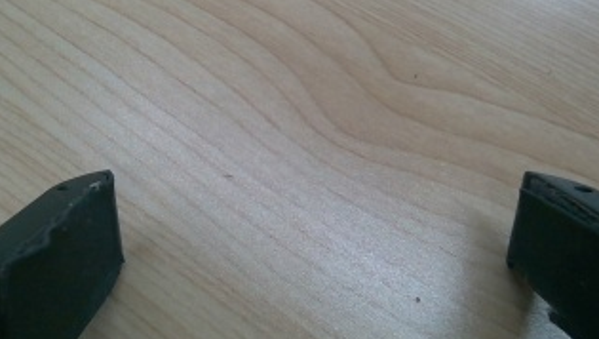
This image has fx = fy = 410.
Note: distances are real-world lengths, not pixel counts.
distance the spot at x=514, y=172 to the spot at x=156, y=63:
11 cm
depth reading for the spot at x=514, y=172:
11 cm
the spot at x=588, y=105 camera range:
12 cm
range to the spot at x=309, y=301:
10 cm
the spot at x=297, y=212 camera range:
10 cm
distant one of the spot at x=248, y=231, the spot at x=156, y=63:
the spot at x=156, y=63
